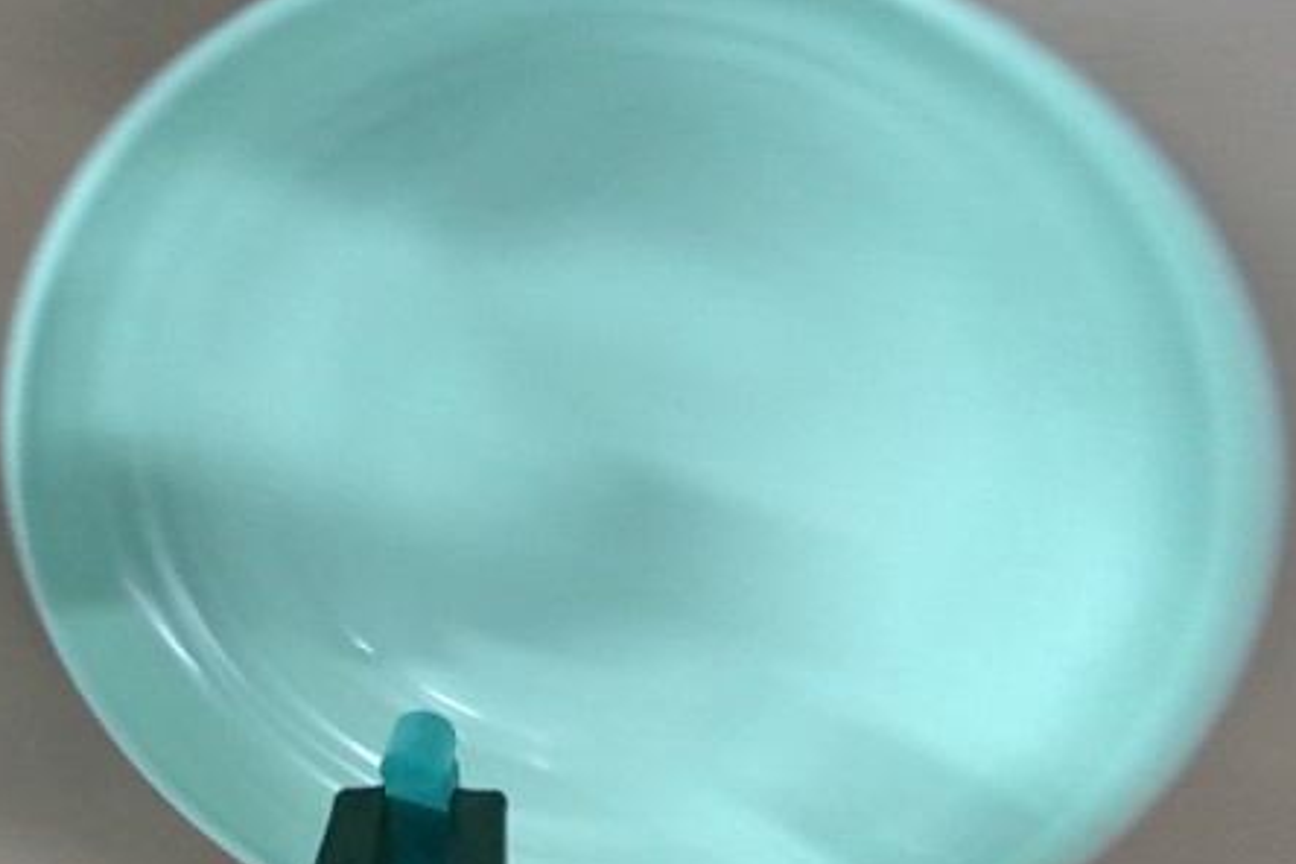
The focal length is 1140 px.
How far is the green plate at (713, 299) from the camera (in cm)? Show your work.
Real size ≈ 20.9 cm
Edge pixels: (19, 304), (1273, 566)
Size in pixels = √((1273 - 19)² + (566 - 304)²) = 1281 px
Depth = focal length × real size / size in pixels = 1140 × 20.9 / 1281 = 18.6 cm
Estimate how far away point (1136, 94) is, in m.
0.166
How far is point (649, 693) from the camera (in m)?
0.214
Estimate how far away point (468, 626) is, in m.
0.212
